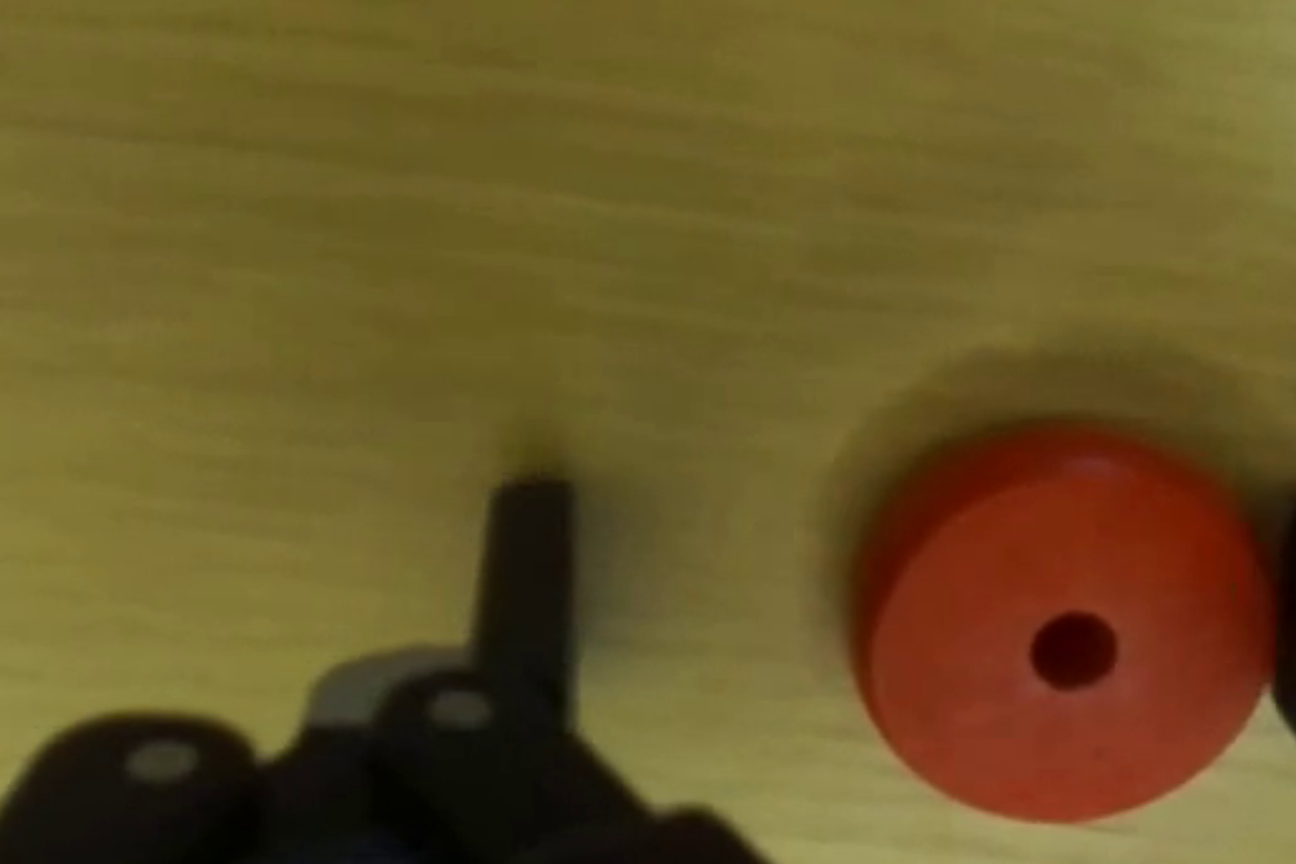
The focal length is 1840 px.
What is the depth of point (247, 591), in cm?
16.9
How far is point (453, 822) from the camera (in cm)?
10.9
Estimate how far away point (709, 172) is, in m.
0.155
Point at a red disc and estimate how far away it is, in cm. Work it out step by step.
Position in the image: (1066, 588)
Edges: (857, 622), (1274, 622)
Size in the image = 1274 − 857 = 417 px
True size ≈ 3.6 cm
Distance from the camera = focal length × true size ÷ size in the image = 1840 × 3.6 ÷ 417 = 15.9 cm
